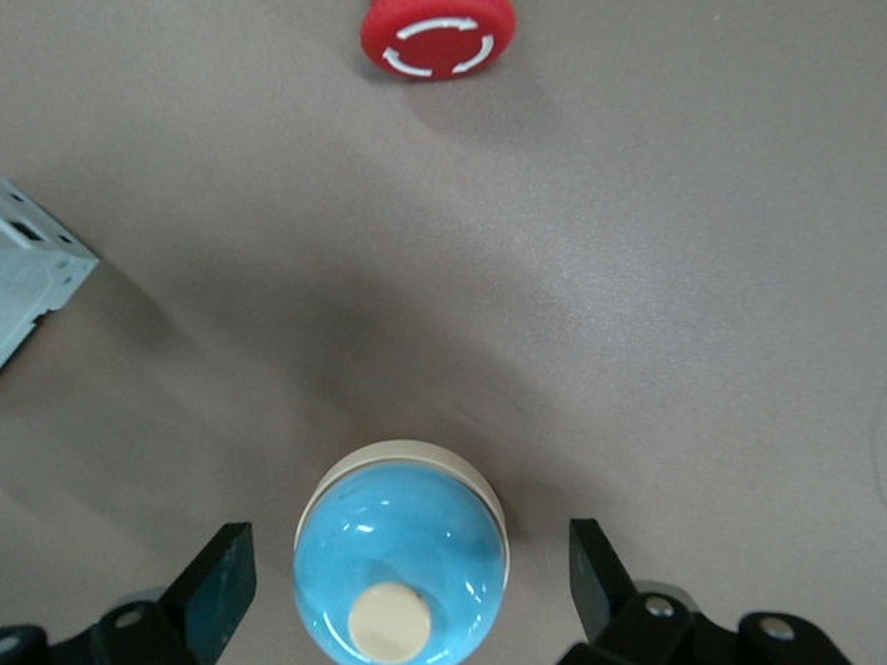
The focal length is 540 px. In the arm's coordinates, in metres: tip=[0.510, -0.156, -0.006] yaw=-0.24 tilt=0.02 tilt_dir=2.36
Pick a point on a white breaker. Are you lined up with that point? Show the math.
White breaker: at (45, 262)
Where the gripper would land: (411, 529)
Error right in the picture ≈ -0.093 m
Error up in the picture ≈ 0.082 m
Picture right, in the arm's axes = (cos(yaw), sin(yaw)) = (cos(-0.24), sin(-0.24)) = (0.971, -0.238)
Picture up, in the arm's axes = (-sin(yaw), cos(yaw)) = (0.238, 0.971)
Move = error right × picture right + error up × picture up = -0.093 × (0.971, -0.238) + 0.082 × (0.238, 0.971) = (-0.071, 0.102) m
Target = tip + move = (0.510, -0.156) + (-0.071, 0.102) = (0.439, -0.054) m
Length of the move = √((-0.071)² + 0.102²) = 0.124 m
Lined up (within 0.02 m)? 0.124 ≥ 0.02, so no
